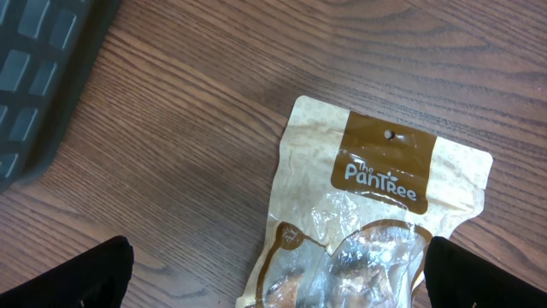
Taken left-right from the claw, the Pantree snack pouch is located 3.0 inches to the right.
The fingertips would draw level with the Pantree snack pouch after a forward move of 3.8 inches.
